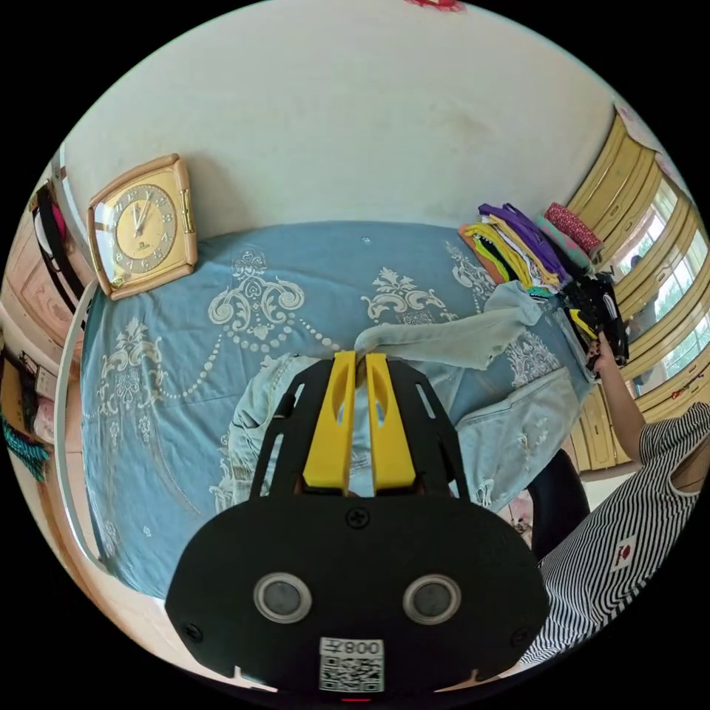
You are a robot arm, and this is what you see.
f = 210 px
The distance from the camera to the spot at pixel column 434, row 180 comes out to 0.614 m.
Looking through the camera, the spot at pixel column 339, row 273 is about 0.565 m away.
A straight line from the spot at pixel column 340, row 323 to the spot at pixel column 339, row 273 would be 0.173 m long.
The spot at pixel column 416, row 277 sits 0.625 m from the camera.
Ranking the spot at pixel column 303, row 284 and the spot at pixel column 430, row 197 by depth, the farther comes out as the spot at pixel column 430, row 197.
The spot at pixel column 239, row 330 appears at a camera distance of 0.443 m.
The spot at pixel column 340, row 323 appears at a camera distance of 0.499 m.
